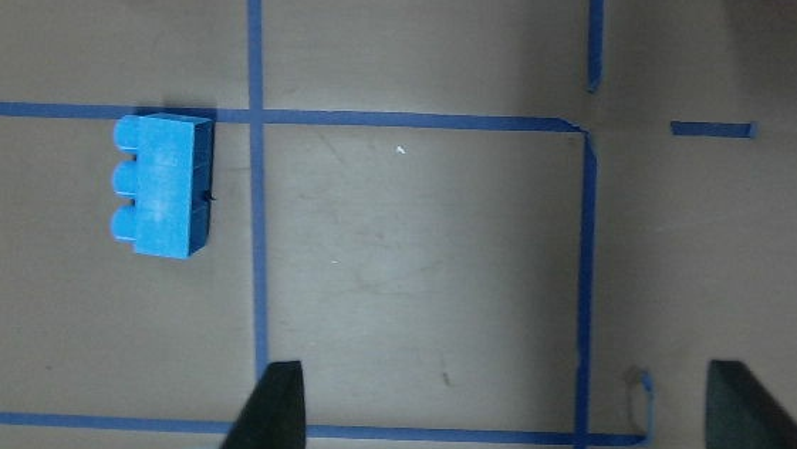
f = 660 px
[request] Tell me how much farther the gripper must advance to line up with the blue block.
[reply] 286 millimeters
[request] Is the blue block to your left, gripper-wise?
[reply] yes
